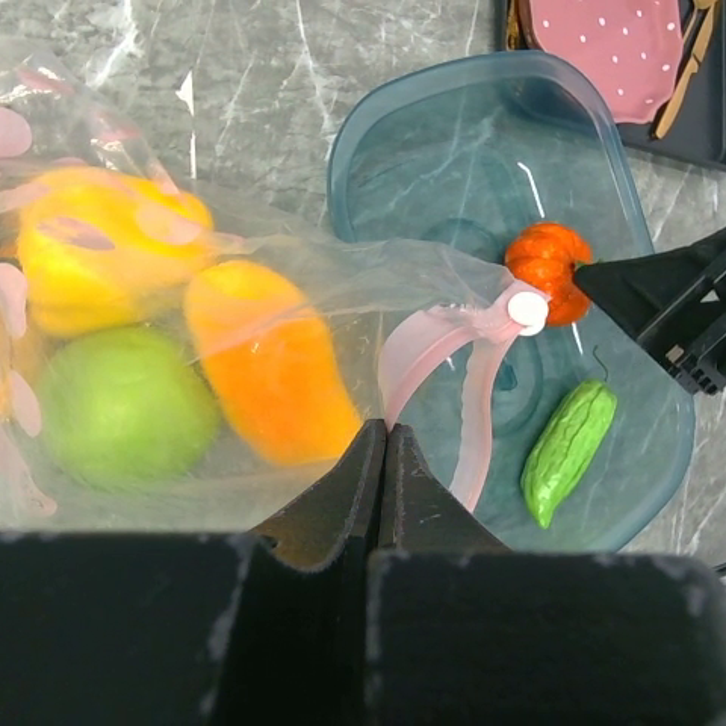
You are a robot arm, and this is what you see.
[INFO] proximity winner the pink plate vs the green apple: The green apple
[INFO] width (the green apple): 7.3 cm
